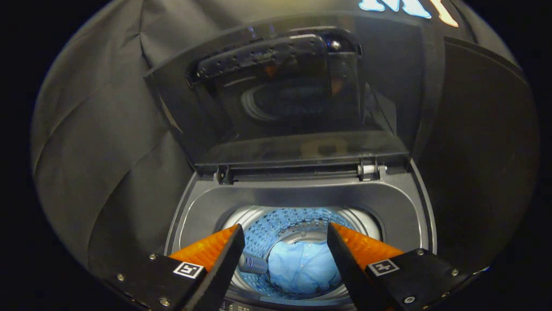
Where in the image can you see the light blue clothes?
(302, 268)

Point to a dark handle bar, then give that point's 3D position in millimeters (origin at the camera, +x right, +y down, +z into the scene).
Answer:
(262,54), at (-17, -125, 161)

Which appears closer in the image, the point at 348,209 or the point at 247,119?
the point at 247,119

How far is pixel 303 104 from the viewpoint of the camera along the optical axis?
0.208 metres

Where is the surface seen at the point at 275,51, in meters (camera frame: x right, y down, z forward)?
(-0.002, -0.127, 0.157)

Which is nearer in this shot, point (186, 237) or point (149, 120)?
point (186, 237)

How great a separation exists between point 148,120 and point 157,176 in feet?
0.799

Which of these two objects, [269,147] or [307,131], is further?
[269,147]

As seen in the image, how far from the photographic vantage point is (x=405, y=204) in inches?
7.49

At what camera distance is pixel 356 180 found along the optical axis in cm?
22.4

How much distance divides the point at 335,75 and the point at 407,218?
24.2cm

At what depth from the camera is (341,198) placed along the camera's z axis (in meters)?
0.247

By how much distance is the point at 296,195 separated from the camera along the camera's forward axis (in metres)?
0.262

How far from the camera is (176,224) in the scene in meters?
0.241

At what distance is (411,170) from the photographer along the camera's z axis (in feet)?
0.690

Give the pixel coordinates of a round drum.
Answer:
[283,223]

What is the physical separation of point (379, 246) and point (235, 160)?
256mm

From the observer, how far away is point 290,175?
265mm

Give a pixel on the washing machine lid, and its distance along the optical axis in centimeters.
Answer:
(283, 100), 20.7 centimeters

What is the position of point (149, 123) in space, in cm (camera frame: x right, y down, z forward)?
(-47.0, -13.3, 51.4)

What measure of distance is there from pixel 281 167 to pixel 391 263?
0.744ft
